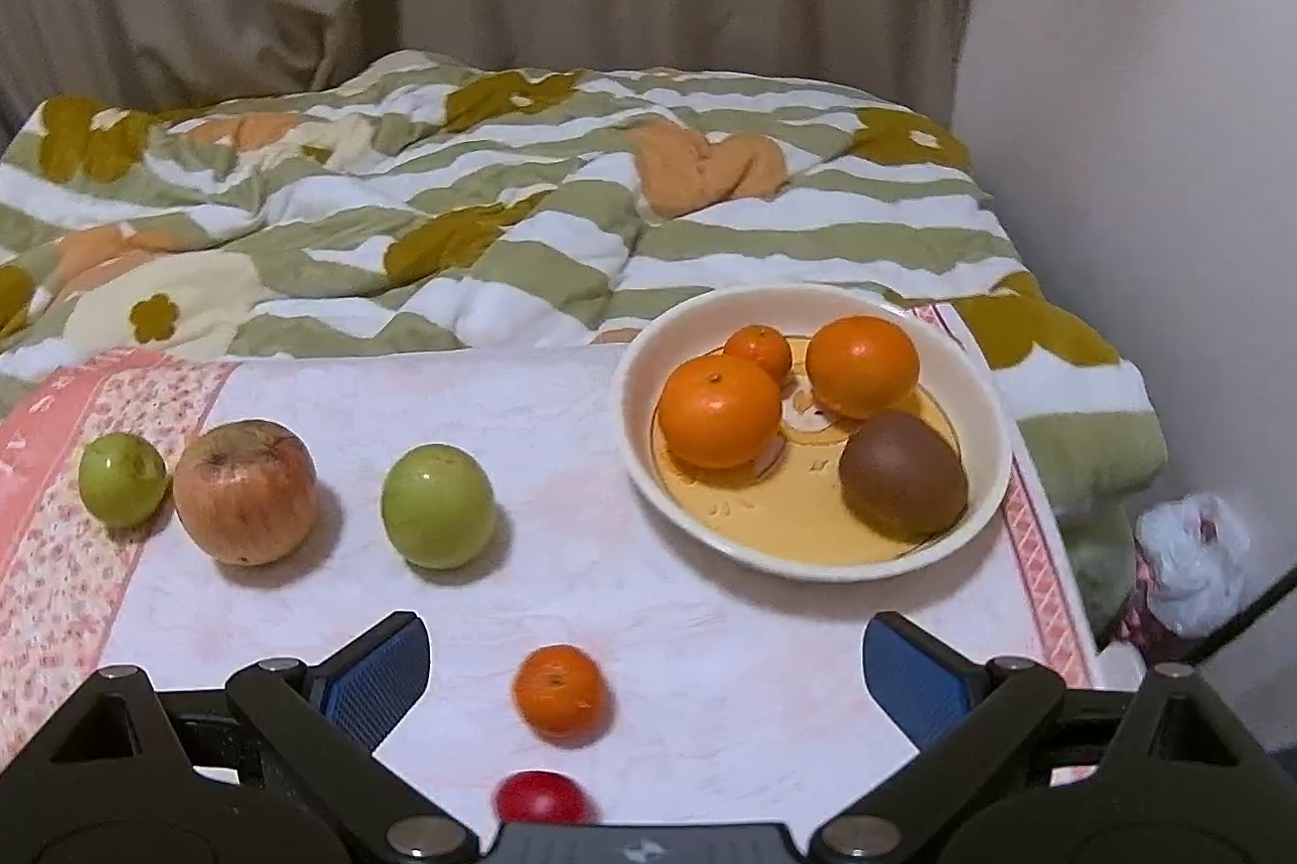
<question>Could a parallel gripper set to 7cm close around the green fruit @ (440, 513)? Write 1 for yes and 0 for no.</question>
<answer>1</answer>
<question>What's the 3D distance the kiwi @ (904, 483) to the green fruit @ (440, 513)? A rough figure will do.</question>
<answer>The straight-line distance between the kiwi @ (904, 483) and the green fruit @ (440, 513) is 20cm.</answer>
